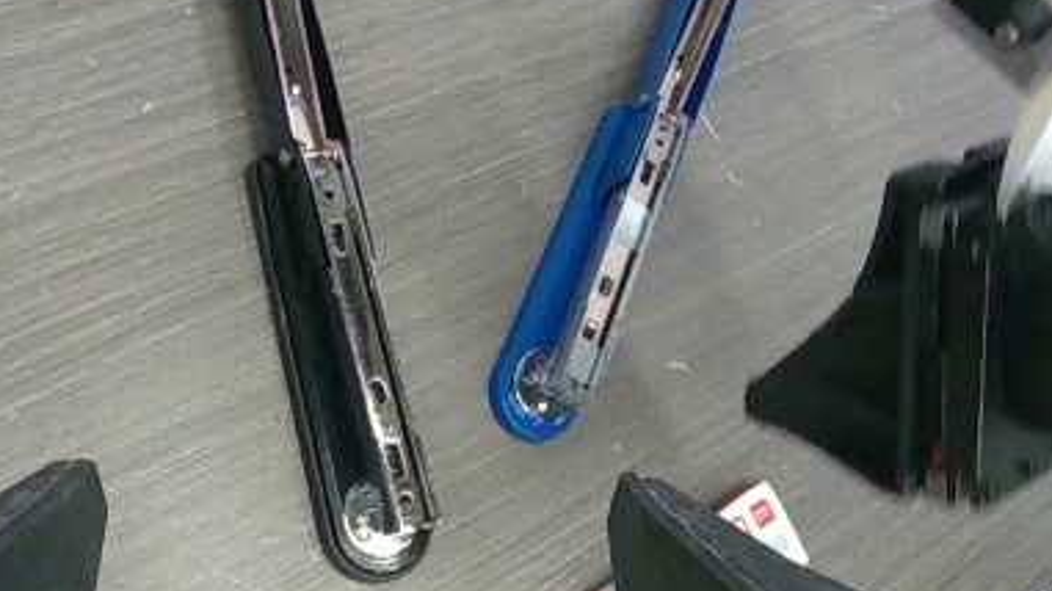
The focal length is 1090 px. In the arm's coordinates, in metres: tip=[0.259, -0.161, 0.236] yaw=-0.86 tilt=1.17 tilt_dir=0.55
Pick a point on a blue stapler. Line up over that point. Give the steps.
Blue stapler: pixel (553, 357)
Going straight down, the gripper lands at: (102, 576)
Error right in the image: about 0.157 m
Error up in the image: about 0.085 m
Image right, in the arm's axes = (cos(yaw), sin(yaw)) = (cos(-0.86), sin(-0.86)) = (0.652, -0.758)
Image up, in the arm's axes = (-sin(yaw), cos(yaw)) = (0.758, 0.652)
Move = error right * image right + error up * image up = 0.157 * (0.652, -0.758) + 0.085 * (0.758, 0.652) = (0.167, -0.064) m
Target = tip + move = (0.259, -0.161) + (0.167, -0.064) = (0.426, -0.225) m
Length of the move = sqrt(0.167^2 + (-0.064)^2) = 0.179 m
Lined up before moving (within 0.02 m)? 0.179 >= 0.02, so no
